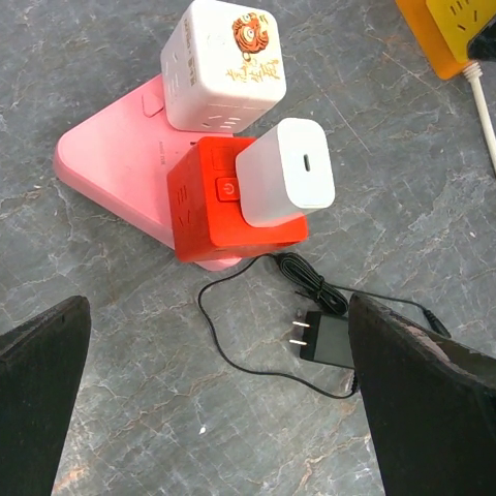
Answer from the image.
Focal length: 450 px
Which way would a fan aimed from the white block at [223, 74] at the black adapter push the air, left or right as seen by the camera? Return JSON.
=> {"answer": "right"}
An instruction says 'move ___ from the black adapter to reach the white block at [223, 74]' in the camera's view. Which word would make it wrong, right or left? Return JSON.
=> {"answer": "right"}
